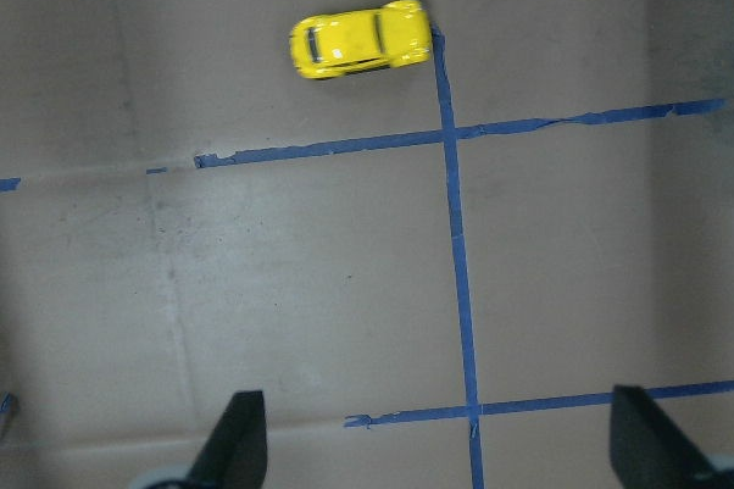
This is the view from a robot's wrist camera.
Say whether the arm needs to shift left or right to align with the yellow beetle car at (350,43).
Left
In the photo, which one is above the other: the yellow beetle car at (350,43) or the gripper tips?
The yellow beetle car at (350,43)
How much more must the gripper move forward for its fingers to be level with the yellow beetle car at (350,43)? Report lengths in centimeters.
28.3 cm
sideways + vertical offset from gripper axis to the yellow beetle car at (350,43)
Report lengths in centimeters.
Left: 4.5 cm, up: 14.9 cm
